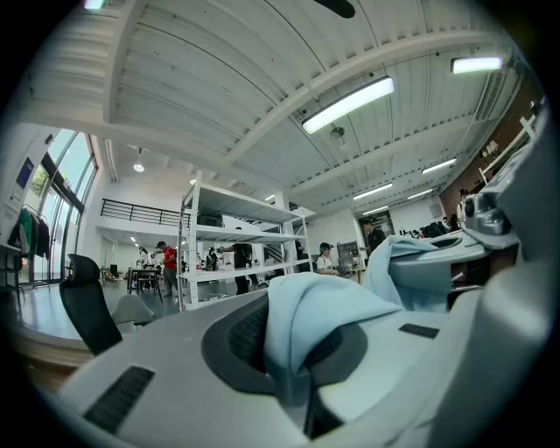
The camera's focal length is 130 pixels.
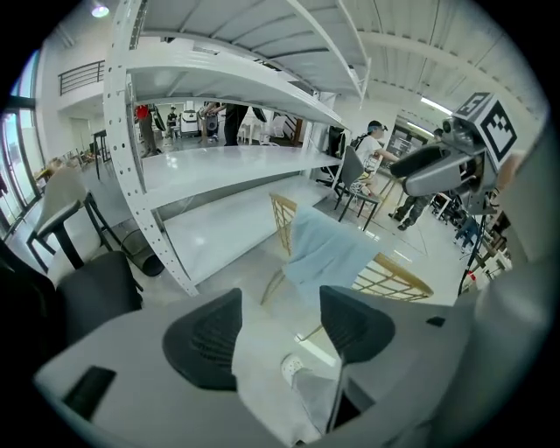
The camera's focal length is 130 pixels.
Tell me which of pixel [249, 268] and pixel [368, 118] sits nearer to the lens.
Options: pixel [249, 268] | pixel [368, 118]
pixel [249, 268]
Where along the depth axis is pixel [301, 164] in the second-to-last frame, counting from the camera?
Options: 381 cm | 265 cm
265 cm
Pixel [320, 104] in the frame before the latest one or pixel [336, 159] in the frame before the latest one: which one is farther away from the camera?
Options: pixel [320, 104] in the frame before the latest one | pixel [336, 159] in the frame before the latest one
pixel [336, 159] in the frame before the latest one
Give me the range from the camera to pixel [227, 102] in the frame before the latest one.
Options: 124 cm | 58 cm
124 cm
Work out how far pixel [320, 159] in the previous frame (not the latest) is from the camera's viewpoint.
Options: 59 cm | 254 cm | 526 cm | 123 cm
254 cm
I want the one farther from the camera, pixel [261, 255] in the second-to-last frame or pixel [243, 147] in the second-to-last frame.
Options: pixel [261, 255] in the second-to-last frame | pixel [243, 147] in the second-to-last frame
pixel [261, 255] in the second-to-last frame
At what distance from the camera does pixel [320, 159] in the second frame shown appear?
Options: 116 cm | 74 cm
116 cm
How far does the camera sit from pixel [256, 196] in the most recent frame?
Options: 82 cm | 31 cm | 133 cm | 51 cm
133 cm
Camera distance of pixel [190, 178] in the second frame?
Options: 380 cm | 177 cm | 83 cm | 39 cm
39 cm
